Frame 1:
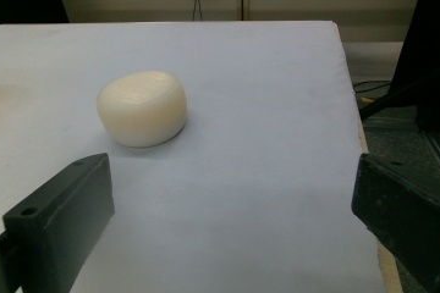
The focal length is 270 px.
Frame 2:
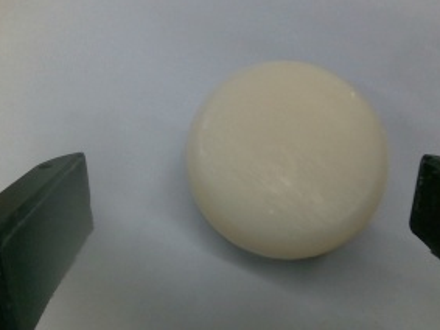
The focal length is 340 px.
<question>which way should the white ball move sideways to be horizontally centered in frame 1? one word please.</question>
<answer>right</answer>
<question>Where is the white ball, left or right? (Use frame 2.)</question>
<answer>right</answer>
